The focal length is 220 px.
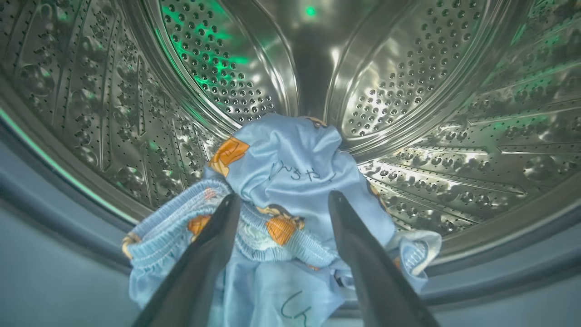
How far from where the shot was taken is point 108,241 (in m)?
0.133

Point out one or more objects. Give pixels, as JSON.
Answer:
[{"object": "steel drum", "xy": [408, 68]}]

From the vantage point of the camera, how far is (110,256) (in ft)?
0.426

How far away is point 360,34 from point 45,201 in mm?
345

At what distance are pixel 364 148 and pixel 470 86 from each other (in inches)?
6.92

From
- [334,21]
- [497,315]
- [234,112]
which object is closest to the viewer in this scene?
[497,315]

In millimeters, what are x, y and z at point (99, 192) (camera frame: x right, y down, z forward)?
(-126, 23, 144)

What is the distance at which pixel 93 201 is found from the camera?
5.38 inches

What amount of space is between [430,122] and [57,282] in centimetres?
43.7

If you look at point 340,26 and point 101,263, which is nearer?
point 101,263

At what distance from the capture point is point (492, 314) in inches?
4.66

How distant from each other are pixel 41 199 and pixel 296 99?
30.1cm

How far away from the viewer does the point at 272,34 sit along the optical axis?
0.962ft

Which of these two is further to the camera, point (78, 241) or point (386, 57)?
point (386, 57)

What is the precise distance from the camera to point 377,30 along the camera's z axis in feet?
0.953

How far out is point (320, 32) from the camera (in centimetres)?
28.6

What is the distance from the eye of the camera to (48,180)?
0.384 ft

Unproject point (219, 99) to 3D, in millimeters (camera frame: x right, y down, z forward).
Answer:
(-111, -95, 357)
